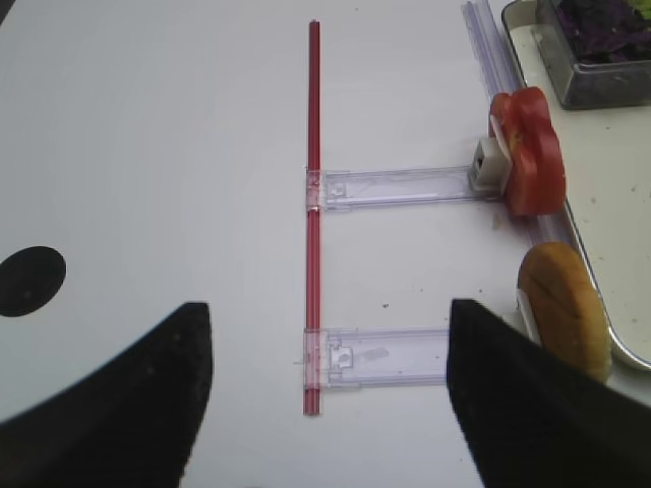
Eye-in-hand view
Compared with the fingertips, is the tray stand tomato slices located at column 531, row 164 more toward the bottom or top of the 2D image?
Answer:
Top.
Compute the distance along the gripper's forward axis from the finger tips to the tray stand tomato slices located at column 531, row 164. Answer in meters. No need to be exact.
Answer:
0.22m.
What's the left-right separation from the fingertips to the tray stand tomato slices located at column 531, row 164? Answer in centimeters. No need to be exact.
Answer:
14cm right.
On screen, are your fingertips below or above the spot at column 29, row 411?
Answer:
Above.
